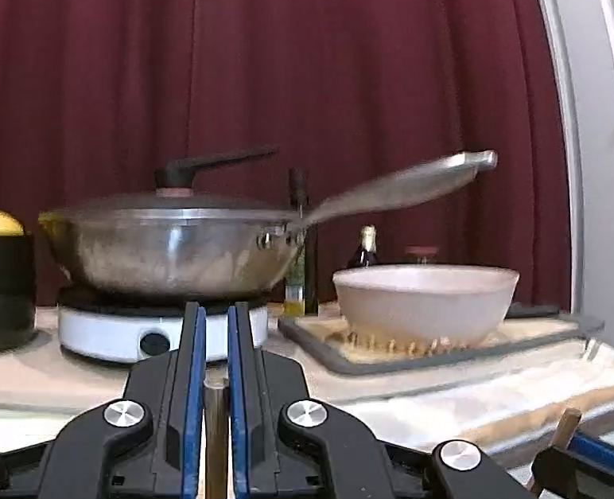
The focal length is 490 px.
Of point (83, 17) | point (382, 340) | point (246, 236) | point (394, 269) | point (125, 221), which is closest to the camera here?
point (125, 221)

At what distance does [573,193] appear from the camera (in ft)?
3.442

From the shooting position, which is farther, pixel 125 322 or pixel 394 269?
pixel 394 269

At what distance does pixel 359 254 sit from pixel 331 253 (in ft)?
0.223

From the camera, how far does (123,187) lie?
0.853 m

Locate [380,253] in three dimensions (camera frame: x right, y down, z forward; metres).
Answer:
(0.150, 0.009, 0.993)

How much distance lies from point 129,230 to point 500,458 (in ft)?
1.414

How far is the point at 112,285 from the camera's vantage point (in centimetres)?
47.1

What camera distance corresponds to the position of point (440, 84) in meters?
1.009

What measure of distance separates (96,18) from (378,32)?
0.572 meters

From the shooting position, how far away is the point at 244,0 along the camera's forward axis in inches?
33.88

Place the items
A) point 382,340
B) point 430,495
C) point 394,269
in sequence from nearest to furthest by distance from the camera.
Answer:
point 430,495 → point 382,340 → point 394,269

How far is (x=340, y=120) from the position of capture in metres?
0.966

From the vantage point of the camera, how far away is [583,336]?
0.599m

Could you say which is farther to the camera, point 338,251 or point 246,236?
point 338,251

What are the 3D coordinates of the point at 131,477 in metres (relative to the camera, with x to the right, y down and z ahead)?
(-0.027, 0.039, 0.071)

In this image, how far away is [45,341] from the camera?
55.8 cm

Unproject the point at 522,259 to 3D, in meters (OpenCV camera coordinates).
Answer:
(0.434, 0.029, 0.916)

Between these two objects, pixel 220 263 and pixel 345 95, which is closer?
pixel 220 263

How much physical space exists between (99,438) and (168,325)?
39.8cm

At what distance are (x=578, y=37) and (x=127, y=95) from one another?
1022 millimetres

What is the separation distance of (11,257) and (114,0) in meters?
0.586

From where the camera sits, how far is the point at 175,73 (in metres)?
0.850
